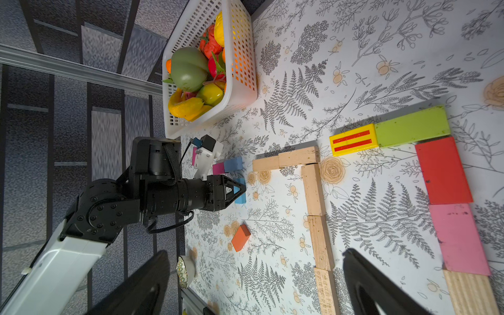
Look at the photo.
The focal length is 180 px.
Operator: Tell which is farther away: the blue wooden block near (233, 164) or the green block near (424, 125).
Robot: the blue wooden block
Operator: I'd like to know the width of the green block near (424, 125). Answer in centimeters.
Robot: 2.9 centimeters
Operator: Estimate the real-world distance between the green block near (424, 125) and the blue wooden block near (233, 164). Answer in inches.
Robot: 13.6 inches
